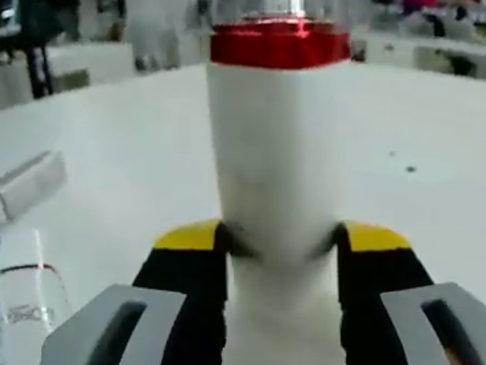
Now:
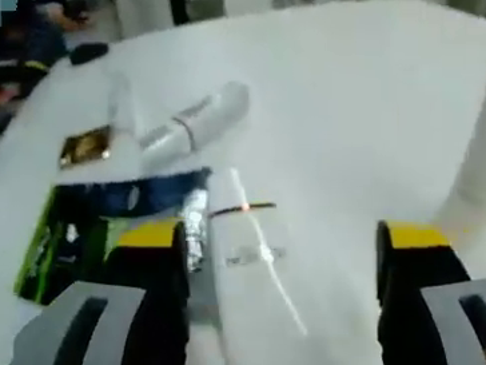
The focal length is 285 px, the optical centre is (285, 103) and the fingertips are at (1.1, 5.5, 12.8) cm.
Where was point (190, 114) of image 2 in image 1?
[4, 182]
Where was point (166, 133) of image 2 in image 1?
out of view
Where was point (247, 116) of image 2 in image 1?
[67, 184]
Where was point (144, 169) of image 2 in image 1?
out of view
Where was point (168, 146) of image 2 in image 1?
out of view
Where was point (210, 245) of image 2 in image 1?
out of view
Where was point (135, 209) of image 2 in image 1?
out of view
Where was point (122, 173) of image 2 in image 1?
out of view
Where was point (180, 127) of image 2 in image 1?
out of view
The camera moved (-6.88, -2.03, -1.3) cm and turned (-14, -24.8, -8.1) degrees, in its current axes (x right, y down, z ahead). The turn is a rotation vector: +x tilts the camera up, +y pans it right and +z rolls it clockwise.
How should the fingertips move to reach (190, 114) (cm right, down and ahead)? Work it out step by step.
In image 1: (4, 182)
Lens distortion: too large to triangulate
Depth by eye ≈ 24.7 cm
Right of the camera ≈ -8.6 cm
Down from the camera ≈ 0.9 cm
From the fingertips = (right, down, depth) − fingertips = (-8.6, 0.9, 24.7) − (1.1, 5.5, 12.8) = (-9.7, -4.6, 11.9) cm
Between the fingers? no
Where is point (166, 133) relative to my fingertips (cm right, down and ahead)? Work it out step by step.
In image 1: out of view, so can't triangulate
Depth by eye ≈ 22.8 cm
Right of the camera ≈ -10.2 cm
Down from the camera ≈ 2.5 cm
From the fingertips = (right, down, depth) − fingertips = (-10.2, 2.5, 22.8) − (1.1, 5.5, 12.8) = (-11.3, -3.0, 10.0) cm
Between the fingers? no
